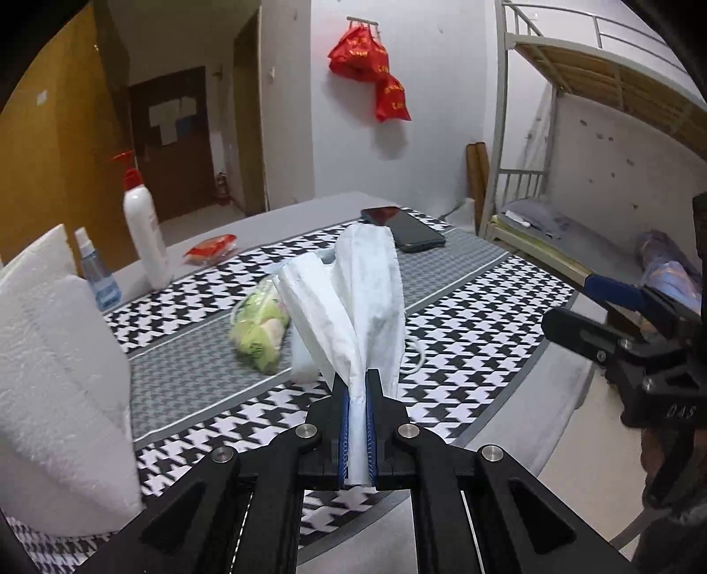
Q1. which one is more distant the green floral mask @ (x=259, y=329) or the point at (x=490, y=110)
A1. the point at (x=490, y=110)

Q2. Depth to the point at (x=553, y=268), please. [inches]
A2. about 42.2 inches

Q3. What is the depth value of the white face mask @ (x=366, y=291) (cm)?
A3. about 13.5 centimetres

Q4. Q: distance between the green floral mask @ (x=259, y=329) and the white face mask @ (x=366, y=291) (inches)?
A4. about 4.4 inches

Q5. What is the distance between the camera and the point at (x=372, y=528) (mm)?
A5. about 120 millimetres

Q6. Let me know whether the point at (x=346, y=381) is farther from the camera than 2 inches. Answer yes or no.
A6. yes

